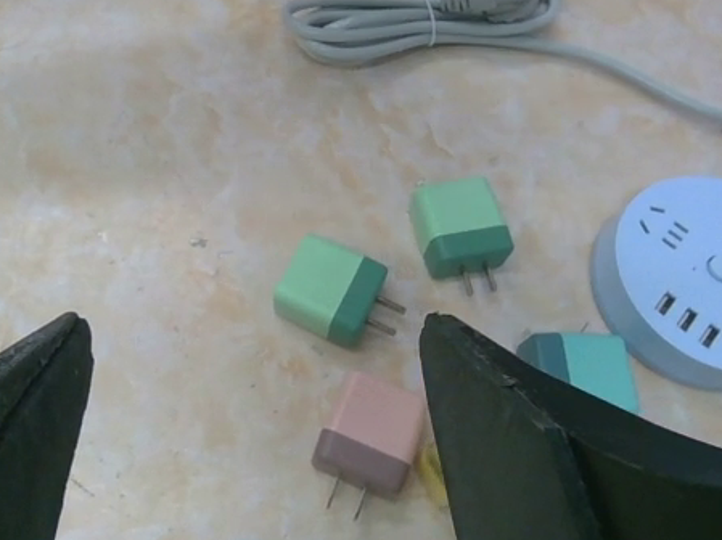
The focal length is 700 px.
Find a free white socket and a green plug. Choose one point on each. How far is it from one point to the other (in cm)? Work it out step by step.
Free white socket: pixel (711, 285), depth ≈ 34.0 cm
Green plug: pixel (327, 290), depth ≈ 33.5 cm
Difference in the image plane ≈ 19.0 cm
Depth difference = 34.0 − 33.5 = 0.5 cm
Straight-line distance = √(difference in the image plane² + depth difference²) = √(19.0² + 0.5²) = 19.0 cm
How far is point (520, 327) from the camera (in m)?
0.357
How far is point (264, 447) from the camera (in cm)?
32.7
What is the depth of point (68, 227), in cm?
37.4
